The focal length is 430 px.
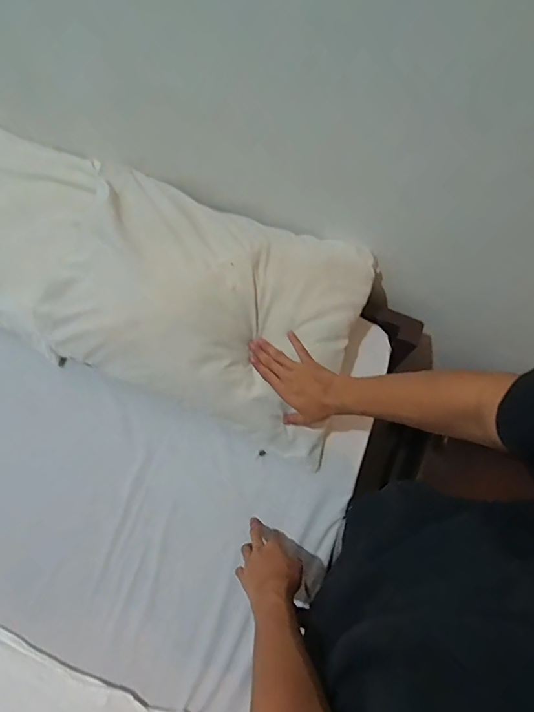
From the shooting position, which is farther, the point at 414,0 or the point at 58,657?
the point at 58,657

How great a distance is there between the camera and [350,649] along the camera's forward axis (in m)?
0.399

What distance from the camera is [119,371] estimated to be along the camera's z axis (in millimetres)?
771

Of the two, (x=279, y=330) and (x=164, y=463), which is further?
(x=164, y=463)

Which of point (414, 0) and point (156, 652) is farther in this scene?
point (156, 652)

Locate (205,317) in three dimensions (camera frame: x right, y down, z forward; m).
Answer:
(-0.105, -0.066, 0.731)

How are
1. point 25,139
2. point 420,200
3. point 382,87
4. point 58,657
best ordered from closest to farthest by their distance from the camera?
1. point 382,87
2. point 420,200
3. point 58,657
4. point 25,139

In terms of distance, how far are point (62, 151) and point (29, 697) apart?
990 millimetres

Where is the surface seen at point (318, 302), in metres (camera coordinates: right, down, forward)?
(0.094, -0.097, 0.777)

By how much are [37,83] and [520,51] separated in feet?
2.440

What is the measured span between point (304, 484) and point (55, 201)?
0.729 metres

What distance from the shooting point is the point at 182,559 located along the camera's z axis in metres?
0.805

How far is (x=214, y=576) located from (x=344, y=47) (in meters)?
0.836

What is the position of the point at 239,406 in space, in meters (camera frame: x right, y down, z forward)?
(-0.048, 0.089, 0.743)

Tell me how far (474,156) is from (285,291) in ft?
1.315

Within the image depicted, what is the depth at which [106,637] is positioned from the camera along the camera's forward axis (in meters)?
0.734

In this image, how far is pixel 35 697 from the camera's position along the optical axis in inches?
27.11

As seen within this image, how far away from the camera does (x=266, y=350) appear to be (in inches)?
29.75

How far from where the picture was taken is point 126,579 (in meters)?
0.778

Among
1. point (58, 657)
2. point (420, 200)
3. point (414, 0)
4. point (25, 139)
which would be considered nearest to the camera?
point (414, 0)

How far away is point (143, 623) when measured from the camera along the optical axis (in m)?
0.751

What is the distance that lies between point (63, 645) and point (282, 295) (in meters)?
0.712

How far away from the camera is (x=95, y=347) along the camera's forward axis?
2.499 ft
